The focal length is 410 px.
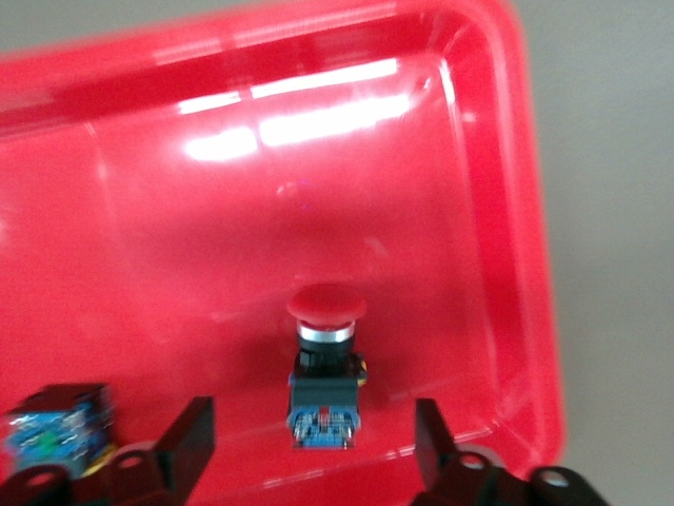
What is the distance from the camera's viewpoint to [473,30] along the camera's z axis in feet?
0.58

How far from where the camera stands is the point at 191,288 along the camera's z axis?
0.21m

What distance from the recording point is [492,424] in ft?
0.79

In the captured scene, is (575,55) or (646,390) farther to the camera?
(646,390)

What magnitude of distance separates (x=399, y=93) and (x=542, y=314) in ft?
0.43

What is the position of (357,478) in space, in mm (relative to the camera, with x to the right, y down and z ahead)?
(10, 128, 236)

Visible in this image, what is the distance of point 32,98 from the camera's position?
178 millimetres

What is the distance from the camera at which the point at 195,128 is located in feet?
0.65

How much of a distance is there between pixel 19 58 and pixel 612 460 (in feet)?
1.25

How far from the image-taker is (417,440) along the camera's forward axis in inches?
5.75

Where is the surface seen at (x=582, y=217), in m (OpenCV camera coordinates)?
(0.134, -0.022, 0.223)

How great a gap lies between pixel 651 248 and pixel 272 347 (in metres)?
0.22

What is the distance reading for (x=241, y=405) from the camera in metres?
0.23

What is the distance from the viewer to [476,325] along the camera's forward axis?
229mm

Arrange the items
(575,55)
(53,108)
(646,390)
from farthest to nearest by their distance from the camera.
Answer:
(646,390) → (575,55) → (53,108)

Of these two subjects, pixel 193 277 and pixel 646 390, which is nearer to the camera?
pixel 193 277

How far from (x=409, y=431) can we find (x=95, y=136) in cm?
23.0

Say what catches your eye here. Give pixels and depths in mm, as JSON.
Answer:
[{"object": "red tray", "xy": [211, 242], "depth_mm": 210}, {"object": "red button", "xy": [325, 363], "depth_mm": 199}]
